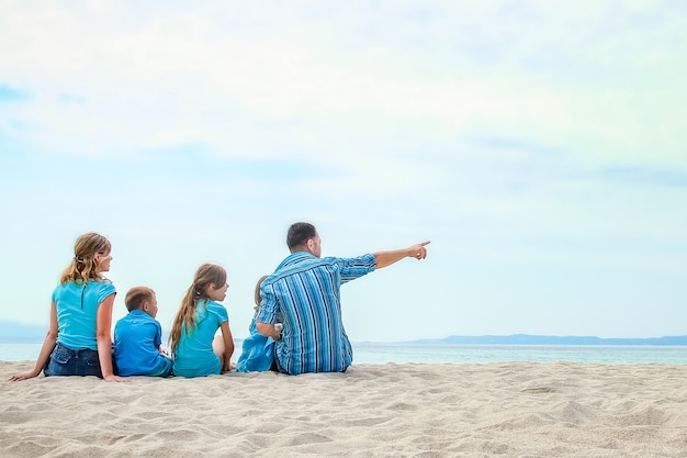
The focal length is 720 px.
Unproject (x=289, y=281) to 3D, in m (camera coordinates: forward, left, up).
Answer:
(5.70, 0.43, -0.42)

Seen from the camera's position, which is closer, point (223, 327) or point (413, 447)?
point (413, 447)

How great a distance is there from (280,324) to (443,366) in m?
2.06

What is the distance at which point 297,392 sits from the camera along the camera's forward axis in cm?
467

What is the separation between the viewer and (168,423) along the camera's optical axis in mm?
3574

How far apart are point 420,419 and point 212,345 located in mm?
2834

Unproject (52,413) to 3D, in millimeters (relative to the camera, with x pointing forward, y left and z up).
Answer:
(3846, 1556, -985)

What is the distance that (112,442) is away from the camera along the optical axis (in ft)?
10.5

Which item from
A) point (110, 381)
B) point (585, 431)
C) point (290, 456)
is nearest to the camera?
point (290, 456)

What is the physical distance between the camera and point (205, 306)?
5887 mm

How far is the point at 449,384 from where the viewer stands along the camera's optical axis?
5.27m

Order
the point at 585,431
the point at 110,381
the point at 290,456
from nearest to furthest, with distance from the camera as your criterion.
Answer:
the point at 290,456
the point at 585,431
the point at 110,381

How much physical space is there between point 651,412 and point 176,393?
2.79 metres

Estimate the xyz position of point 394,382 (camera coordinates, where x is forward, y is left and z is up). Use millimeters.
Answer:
(5414, -384, -1155)

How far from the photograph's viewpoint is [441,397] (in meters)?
4.50

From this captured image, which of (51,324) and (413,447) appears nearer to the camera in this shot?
(413,447)

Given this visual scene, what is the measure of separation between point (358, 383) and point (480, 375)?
1.37 metres

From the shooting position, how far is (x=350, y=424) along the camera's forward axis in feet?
11.6

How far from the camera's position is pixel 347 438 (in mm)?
3193

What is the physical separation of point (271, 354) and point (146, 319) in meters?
1.06

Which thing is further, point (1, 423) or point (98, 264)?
point (98, 264)

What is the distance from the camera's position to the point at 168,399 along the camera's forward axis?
4.40 m

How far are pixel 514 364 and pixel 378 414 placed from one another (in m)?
3.65
